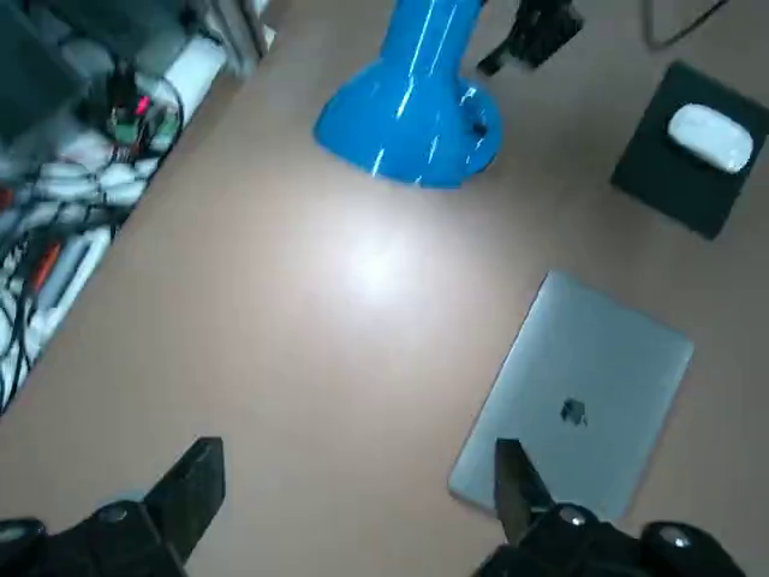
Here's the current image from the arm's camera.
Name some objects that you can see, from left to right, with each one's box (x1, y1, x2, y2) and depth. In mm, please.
1. silver laptop: [449, 272, 693, 521], 583 mm
2. black mouse pad: [612, 63, 769, 239], 620 mm
3. white computer mouse: [668, 103, 753, 174], 613 mm

